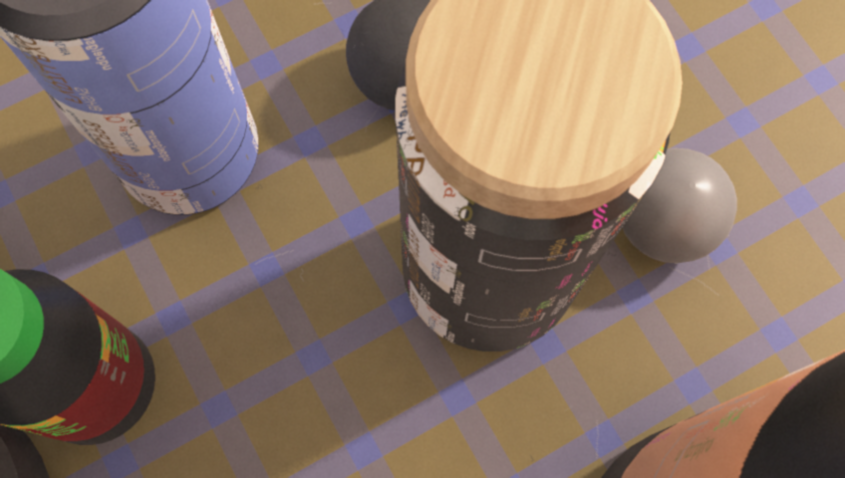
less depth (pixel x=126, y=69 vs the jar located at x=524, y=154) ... jar located at x=524, y=154
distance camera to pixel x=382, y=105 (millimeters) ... 340
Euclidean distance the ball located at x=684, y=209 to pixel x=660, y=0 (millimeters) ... 109
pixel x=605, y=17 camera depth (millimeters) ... 197
